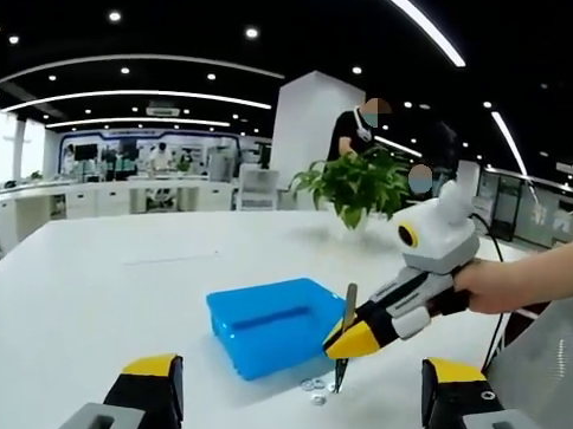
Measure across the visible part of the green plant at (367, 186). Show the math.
Actual size ~ 32.9 cm
Edge pixels: (314, 200), (406, 177)
Size in the image = sqrt((406 - 314)**2 + (200 - 177)**2) = 95 px
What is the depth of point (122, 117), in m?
3.836
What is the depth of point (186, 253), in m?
0.568
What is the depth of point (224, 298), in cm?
30.9
